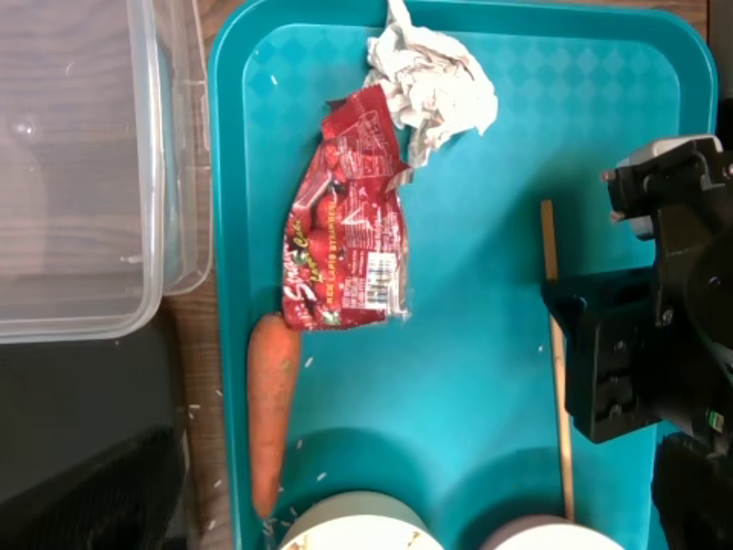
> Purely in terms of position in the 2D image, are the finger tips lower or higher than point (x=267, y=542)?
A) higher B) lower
A) higher
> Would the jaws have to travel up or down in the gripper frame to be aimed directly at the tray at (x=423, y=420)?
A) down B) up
A) down
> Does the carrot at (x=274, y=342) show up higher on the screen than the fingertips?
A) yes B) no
A) yes
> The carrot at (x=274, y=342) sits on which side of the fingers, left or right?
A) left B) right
A) left
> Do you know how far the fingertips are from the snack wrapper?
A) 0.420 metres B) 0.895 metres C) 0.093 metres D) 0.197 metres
D) 0.197 metres
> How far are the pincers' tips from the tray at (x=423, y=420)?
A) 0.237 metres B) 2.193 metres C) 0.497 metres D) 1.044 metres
A) 0.237 metres
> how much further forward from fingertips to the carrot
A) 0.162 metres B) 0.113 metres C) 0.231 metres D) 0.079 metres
A) 0.162 metres
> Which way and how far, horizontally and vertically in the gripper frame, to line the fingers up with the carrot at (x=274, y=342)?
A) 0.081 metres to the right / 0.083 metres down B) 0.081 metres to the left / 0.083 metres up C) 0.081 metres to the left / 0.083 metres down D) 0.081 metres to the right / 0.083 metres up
C) 0.081 metres to the left / 0.083 metres down
